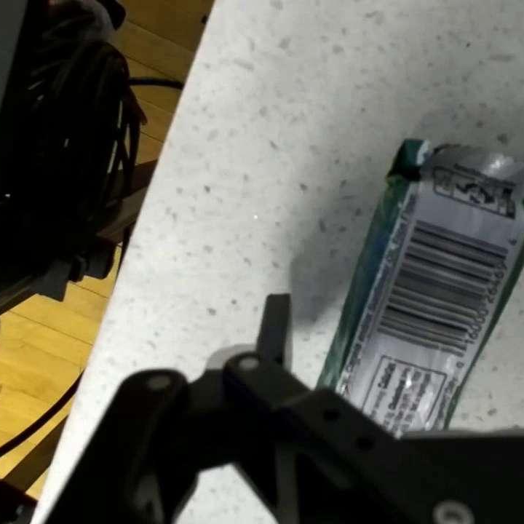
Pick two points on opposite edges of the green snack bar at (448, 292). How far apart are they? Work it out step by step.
Real span ≈ 4.0 cm
Opposite edges: (363, 246), (497, 319)
Span in pixels = sqrt((497 - 363)^2 + (319 - 246)^2) = 153 px
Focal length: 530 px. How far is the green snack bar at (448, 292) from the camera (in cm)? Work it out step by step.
Distance from the camera = focal length * real span / span in pixels = 530 * 4.0 / 153 = 13.9 cm
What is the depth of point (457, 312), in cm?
14.0
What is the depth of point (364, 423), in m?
0.09
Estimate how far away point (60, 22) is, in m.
0.32
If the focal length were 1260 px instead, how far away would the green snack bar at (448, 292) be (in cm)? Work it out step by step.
Distance from the camera = focal length * real span / span in pixels = 1260 * 4.0 / 153 = 32.9 cm
